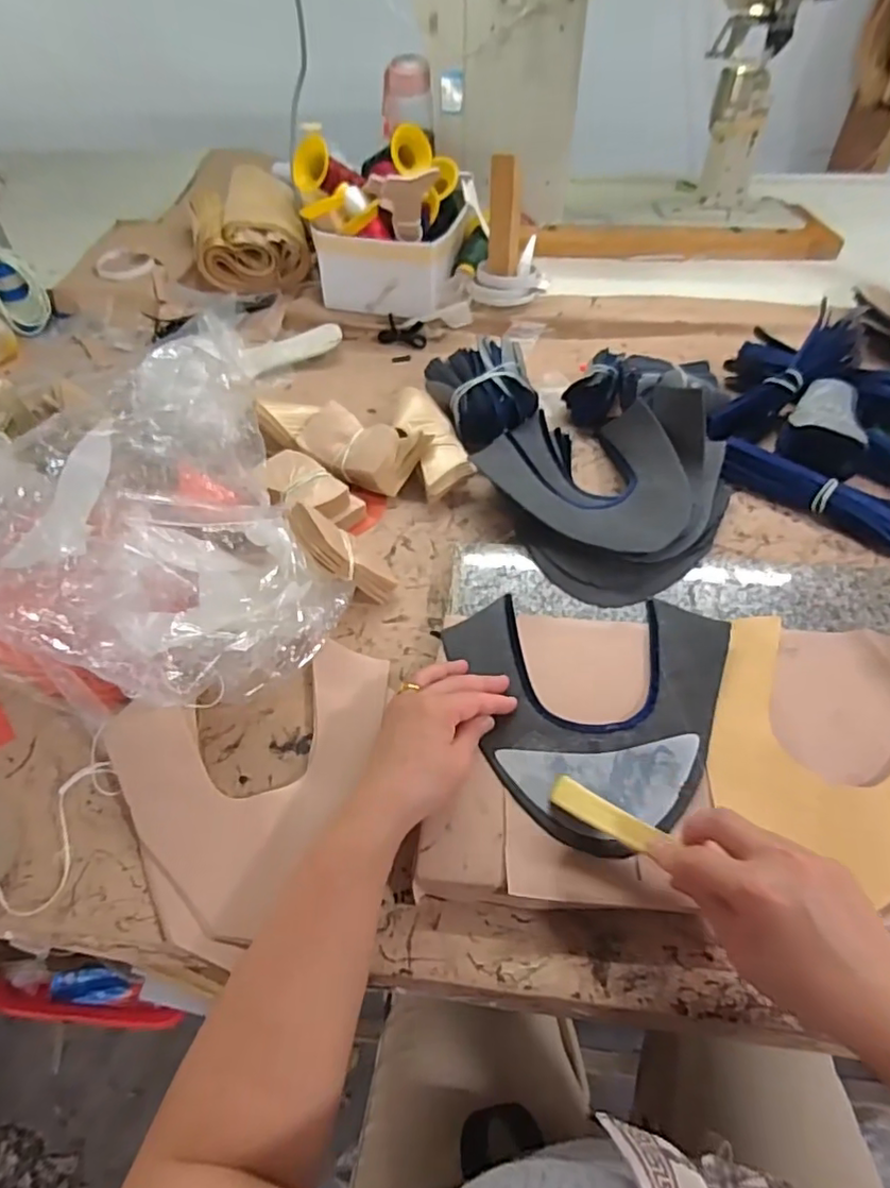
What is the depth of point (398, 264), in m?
0.804
